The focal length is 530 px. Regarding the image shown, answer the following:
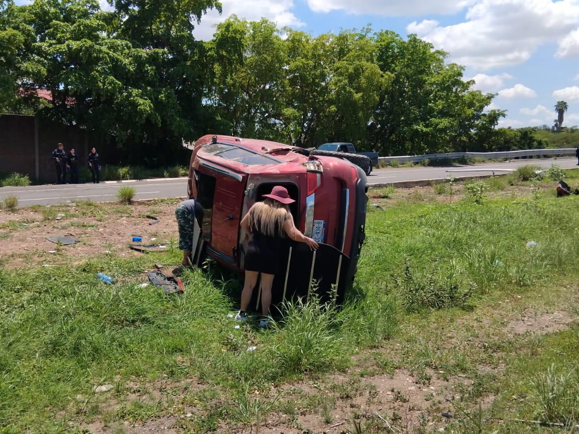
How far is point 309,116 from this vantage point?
36.1 m

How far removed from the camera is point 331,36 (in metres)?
35.5

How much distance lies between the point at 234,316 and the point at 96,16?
22.2 m

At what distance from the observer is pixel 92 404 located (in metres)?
4.01

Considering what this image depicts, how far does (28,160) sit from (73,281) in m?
19.3

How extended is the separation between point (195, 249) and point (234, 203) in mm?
1290

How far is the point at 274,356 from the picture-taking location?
16.2 ft

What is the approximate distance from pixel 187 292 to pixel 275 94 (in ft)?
86.9

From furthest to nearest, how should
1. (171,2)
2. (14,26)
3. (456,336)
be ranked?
(171,2), (14,26), (456,336)

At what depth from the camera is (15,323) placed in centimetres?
509

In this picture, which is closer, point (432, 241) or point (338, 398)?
point (338, 398)

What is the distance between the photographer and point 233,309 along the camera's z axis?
6.42m

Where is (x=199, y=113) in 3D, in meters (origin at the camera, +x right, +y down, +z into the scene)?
(-4.60, -5.31, 26.68)

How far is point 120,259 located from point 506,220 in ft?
28.1

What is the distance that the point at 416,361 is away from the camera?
16.6ft

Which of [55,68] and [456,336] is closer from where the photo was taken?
[456,336]

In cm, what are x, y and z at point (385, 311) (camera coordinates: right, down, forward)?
(113, 112, 639)

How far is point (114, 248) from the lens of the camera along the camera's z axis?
8.93m

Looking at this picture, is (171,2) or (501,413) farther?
(171,2)

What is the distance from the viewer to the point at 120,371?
4.61m

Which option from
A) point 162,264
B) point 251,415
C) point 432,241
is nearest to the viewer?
point 251,415

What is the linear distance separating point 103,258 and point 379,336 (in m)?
4.56

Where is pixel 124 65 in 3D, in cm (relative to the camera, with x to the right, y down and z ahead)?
(-726, -667, 2272)
